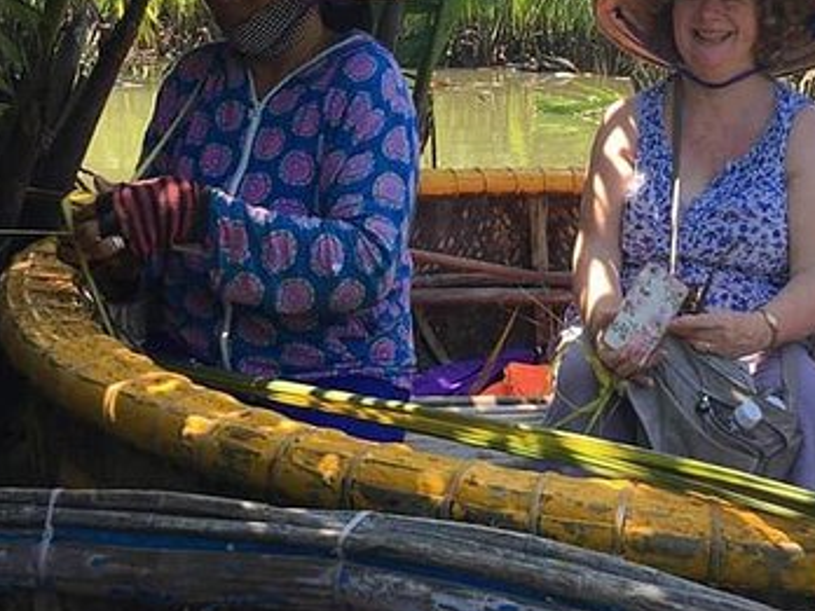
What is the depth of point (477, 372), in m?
3.918
